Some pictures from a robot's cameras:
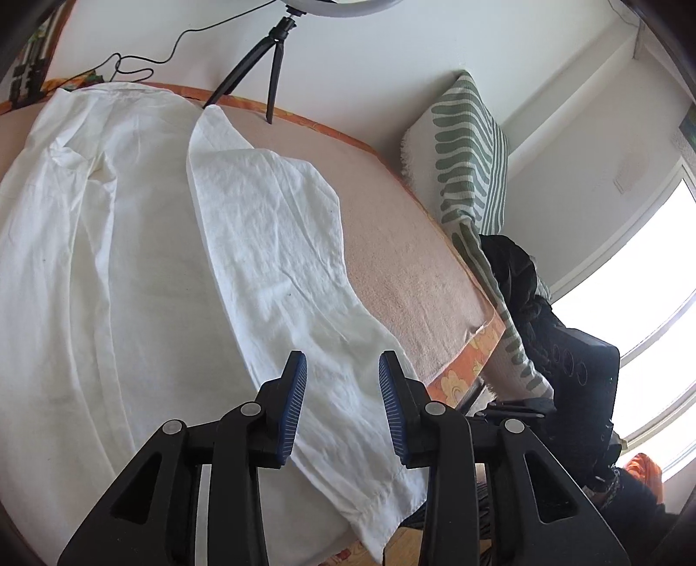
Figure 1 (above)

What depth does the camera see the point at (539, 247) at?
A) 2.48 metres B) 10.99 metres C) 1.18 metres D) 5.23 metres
C
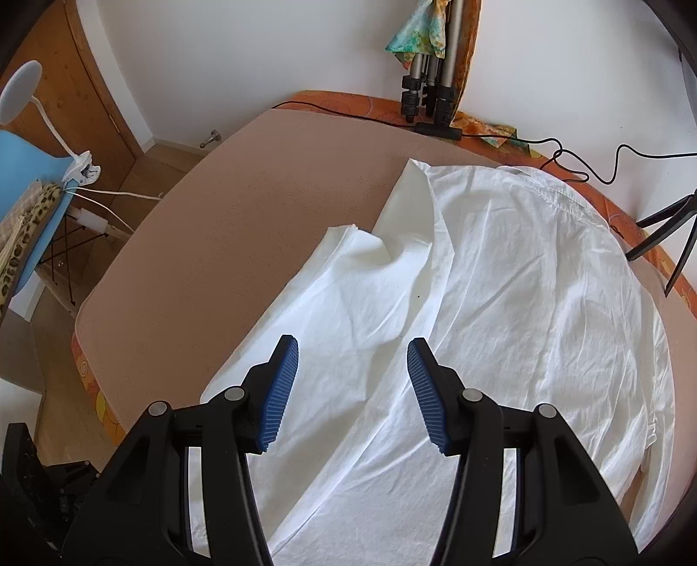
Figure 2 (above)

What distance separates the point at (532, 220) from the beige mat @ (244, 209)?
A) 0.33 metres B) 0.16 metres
A
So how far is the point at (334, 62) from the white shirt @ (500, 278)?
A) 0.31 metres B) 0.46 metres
B
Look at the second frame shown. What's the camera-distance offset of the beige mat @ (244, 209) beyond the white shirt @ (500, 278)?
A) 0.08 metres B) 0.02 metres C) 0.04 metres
A
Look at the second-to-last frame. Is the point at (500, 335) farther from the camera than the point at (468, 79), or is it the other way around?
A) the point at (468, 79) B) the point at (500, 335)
A
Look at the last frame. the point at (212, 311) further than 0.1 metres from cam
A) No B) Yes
B
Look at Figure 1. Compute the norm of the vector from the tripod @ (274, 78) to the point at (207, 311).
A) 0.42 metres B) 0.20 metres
A
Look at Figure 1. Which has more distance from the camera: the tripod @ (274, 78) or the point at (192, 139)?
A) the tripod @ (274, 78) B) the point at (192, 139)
A
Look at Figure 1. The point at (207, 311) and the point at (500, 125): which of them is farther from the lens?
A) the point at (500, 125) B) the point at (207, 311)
A
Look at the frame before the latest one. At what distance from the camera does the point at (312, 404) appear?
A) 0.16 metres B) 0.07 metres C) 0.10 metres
A
